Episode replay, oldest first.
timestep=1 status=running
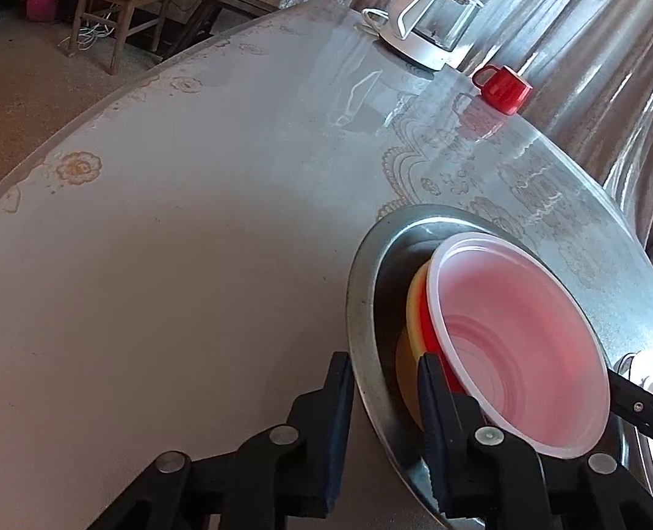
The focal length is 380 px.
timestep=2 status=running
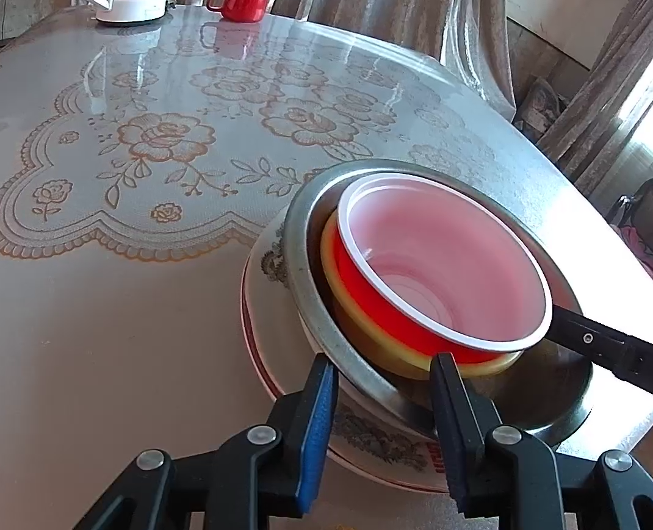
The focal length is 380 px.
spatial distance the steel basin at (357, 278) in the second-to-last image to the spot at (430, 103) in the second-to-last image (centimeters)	43.1
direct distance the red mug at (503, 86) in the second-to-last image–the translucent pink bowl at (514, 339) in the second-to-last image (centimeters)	66.2
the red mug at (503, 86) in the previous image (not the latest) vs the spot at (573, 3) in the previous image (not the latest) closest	red mug at (503, 86) in the previous image (not the latest)
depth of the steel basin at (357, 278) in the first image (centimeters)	12.8
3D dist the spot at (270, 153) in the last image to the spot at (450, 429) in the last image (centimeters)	28.7
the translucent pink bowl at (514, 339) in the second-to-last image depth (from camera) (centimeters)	17.7
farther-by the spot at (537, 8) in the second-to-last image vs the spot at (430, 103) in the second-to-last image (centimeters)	80.6
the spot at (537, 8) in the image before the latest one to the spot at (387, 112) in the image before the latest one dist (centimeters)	168.3
